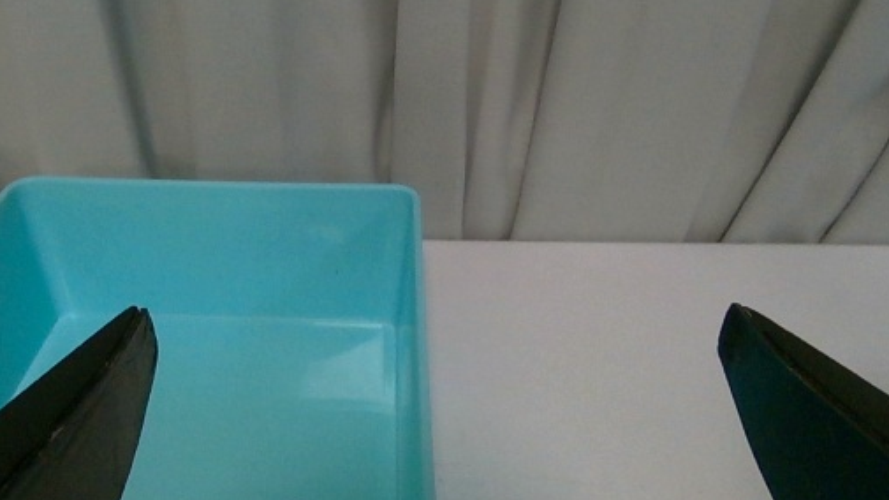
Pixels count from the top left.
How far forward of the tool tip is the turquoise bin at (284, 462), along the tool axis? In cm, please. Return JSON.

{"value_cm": 16.6}

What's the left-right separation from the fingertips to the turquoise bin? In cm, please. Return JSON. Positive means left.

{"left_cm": 5.1}

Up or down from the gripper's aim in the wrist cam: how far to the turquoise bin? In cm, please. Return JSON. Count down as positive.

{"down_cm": 25.3}

